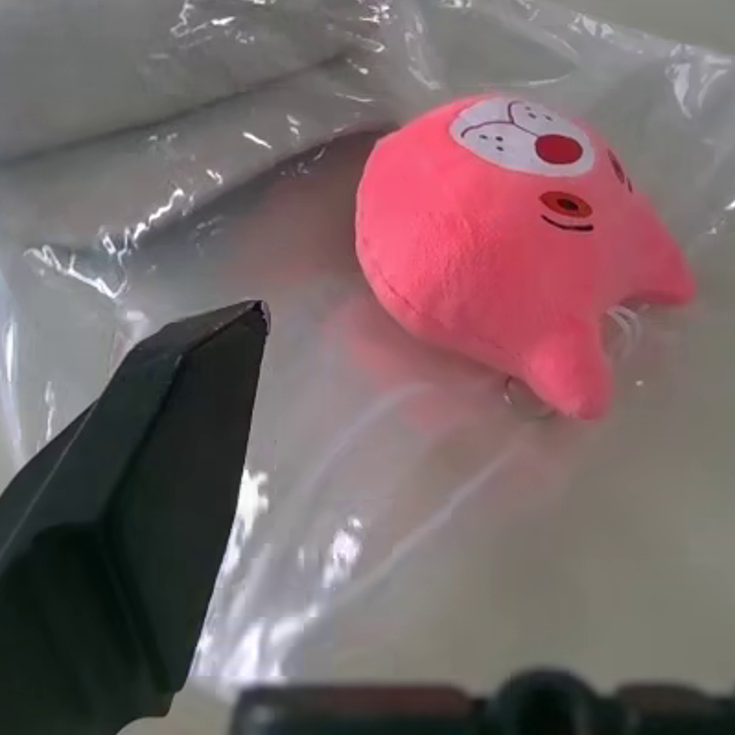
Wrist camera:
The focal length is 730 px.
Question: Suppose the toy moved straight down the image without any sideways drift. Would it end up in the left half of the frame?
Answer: No

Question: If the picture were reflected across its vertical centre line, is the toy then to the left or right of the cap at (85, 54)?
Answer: Left

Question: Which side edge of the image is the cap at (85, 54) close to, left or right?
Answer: Left

